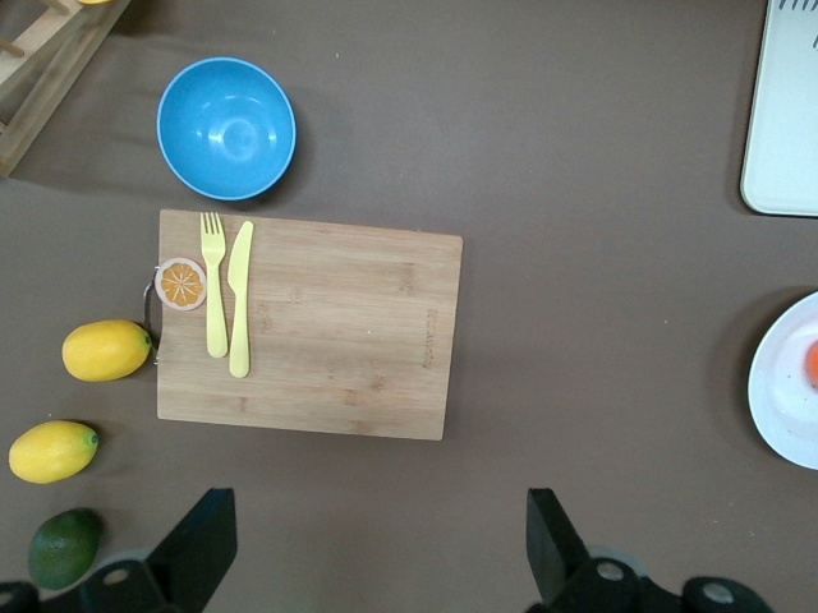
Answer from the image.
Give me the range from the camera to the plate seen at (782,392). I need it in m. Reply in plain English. The camera sees the plate seen at (782,392) at a depth of 0.597 m.
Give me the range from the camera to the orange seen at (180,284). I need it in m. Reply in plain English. The camera sees the orange seen at (180,284) at a depth of 0.538 m.
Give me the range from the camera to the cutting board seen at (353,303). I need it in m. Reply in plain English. The camera sees the cutting board seen at (353,303) at a depth of 0.551 m.
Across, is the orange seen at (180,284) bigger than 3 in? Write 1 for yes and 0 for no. 0
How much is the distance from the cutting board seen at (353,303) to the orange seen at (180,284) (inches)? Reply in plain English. Measured point to point, the cutting board seen at (353,303) and the orange seen at (180,284) are 7.4 in apart.
